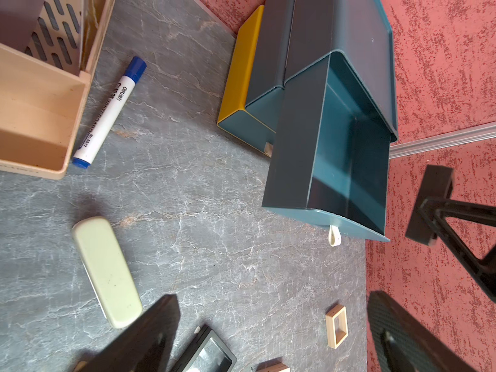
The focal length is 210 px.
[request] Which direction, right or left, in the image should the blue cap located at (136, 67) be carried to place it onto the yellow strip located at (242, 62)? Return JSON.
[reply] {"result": "right"}
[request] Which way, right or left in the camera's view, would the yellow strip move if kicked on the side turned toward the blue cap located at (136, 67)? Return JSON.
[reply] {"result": "right"}
